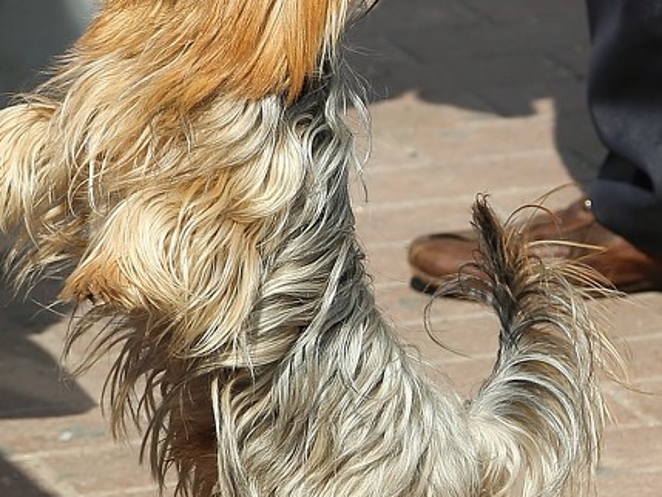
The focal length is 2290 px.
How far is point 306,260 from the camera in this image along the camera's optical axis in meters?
2.76

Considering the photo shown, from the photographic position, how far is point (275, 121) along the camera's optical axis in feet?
8.74

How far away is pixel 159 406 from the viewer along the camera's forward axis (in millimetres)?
2962

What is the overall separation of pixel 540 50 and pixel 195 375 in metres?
2.98

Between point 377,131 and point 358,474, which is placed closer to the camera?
point 358,474

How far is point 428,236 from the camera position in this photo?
460cm

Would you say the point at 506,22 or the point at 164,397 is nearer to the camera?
the point at 164,397

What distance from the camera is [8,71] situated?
4.57m

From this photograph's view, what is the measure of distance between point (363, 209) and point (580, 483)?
124 cm

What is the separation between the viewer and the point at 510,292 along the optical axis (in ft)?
10.2

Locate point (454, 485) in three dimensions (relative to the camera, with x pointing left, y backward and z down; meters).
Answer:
(-0.16, -2.92, 0.30)

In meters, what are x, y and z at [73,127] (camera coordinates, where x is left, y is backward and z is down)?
(0.31, -2.75, -0.15)

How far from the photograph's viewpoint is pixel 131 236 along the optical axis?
2.66 m

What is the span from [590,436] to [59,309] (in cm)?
163

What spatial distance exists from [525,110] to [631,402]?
1.36 metres

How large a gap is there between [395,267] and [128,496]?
1.01 metres

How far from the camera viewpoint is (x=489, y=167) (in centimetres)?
505

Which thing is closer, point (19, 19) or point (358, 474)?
point (358, 474)

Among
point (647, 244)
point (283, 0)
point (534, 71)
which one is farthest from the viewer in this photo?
point (534, 71)

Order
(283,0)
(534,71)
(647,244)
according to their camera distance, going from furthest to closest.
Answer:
(534,71) → (647,244) → (283,0)

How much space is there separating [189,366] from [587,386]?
0.58 meters

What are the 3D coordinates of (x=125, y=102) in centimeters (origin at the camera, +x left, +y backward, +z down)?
(24, -270, -17)

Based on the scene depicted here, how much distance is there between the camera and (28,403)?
4126 mm
